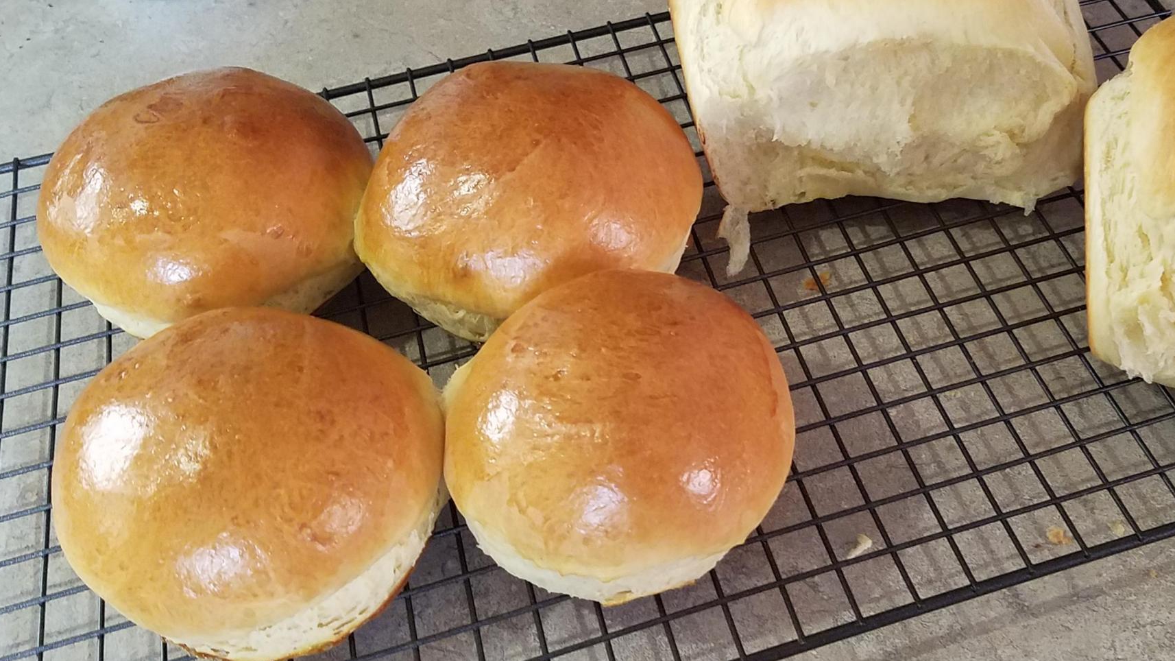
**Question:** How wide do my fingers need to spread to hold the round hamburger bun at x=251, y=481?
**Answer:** 4.3 inches

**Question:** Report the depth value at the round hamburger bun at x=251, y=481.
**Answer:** 17.8 inches

